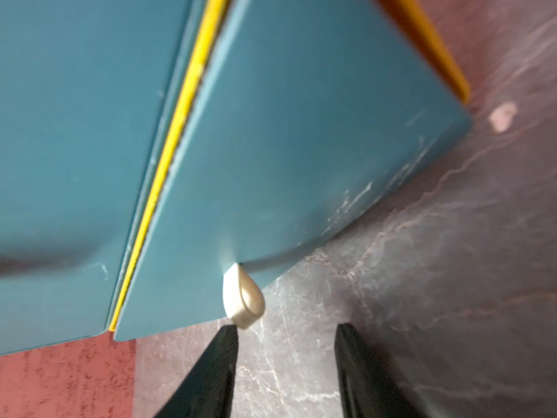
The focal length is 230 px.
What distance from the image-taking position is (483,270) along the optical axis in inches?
2.62

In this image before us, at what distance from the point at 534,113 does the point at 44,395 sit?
2.531ft

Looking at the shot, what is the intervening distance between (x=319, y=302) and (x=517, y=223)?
0.079 meters

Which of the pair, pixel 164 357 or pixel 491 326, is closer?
pixel 491 326

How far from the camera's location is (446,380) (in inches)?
2.84

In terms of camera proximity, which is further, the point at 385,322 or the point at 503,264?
the point at 385,322

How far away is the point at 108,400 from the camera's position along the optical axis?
20.97 inches

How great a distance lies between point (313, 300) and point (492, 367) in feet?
0.223

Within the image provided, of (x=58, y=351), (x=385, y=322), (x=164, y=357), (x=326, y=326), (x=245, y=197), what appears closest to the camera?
(x=245, y=197)

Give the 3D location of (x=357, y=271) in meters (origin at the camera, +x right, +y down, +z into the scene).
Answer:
(0.034, 0.025, 0.099)

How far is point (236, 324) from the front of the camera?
8.6 cm

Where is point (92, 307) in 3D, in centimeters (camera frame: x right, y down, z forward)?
(-7.2, 3.5, 9.3)

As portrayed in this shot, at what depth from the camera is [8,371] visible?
461 mm

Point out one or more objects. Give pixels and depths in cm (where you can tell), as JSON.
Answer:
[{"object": "white handle", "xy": [242, 300], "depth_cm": 8.5}, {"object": "bottom drawer", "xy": [296, 162]}]

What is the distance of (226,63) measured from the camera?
0.036 m

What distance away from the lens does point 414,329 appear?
0.080 meters

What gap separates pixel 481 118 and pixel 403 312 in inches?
2.51

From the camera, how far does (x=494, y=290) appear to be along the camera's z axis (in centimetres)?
6.4
